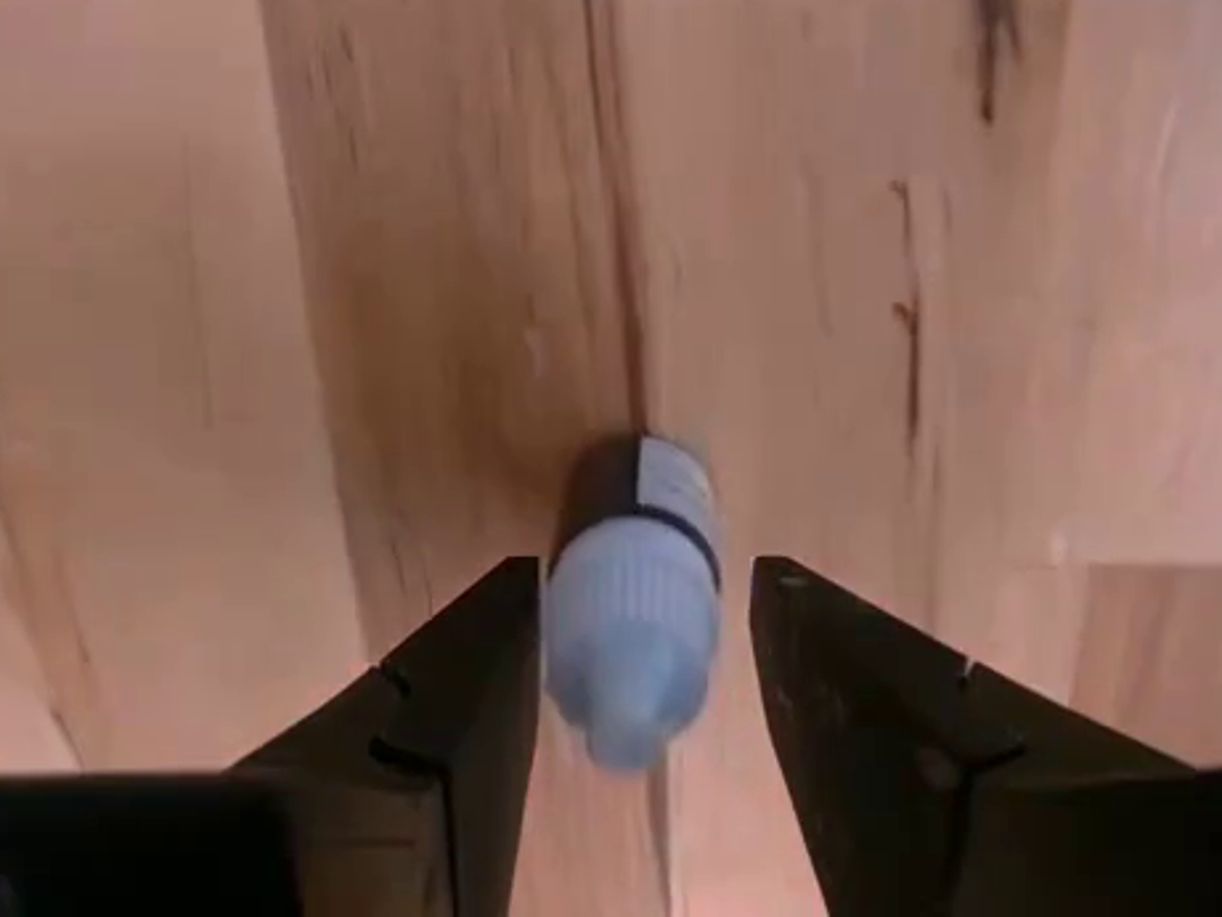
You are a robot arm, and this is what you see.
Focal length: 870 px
> Planning a pinch grasp on the small bottle at (632, 581): how wide is it? Roughly is fine. Reply in plain English.
A grasp on the small bottle at (632, 581) requires a jaw opening of about 19 millimeters.
> Depth estimate for the small bottle at (632, 581), please. Roughly is fine. Reply in plain English.
Measured from the camera, the small bottle at (632, 581) is 92 millimeters away.
